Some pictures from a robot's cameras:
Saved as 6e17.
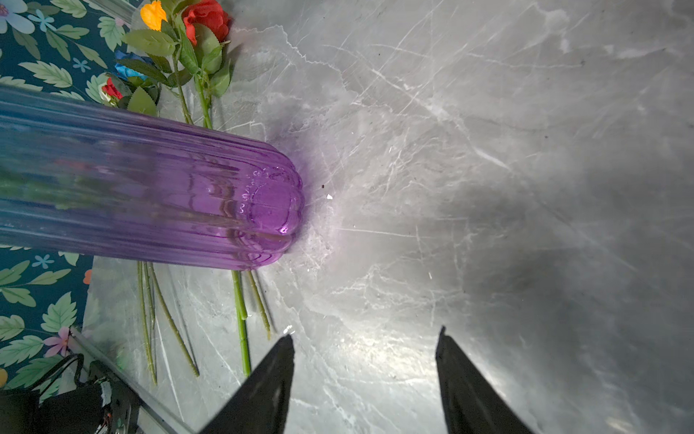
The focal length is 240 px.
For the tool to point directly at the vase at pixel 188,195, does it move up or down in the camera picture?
Up

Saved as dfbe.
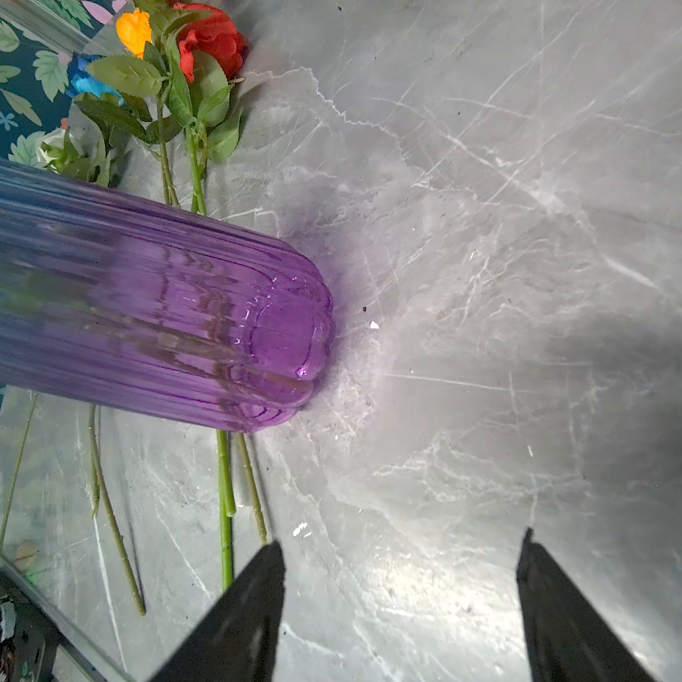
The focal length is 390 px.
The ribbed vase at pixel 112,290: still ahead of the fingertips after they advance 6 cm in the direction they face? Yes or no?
Yes

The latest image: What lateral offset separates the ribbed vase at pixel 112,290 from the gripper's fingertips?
Left by 11.3 cm

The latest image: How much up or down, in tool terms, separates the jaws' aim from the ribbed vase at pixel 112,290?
Up by 3.2 cm

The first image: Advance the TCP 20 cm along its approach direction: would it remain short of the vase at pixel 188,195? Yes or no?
No

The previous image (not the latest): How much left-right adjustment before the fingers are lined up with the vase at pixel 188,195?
Left by 10.9 cm

